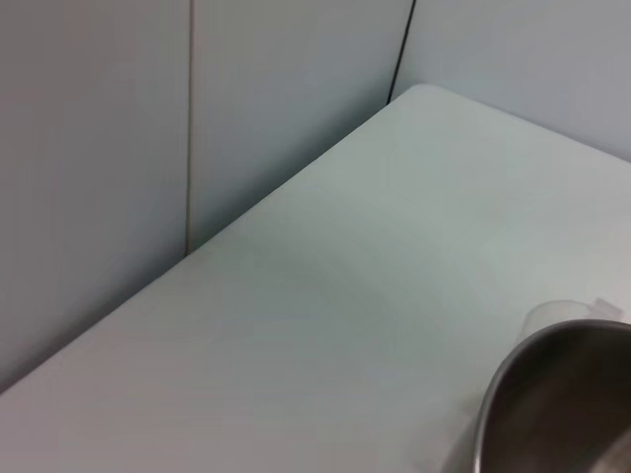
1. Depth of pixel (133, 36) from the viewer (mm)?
approximately 306 mm
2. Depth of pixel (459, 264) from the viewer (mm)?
approximately 483 mm
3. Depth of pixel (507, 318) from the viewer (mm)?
approximately 446 mm
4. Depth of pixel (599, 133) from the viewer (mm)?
approximately 652 mm
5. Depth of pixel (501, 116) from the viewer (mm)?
approximately 680 mm
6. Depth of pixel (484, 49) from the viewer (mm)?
approximately 667 mm
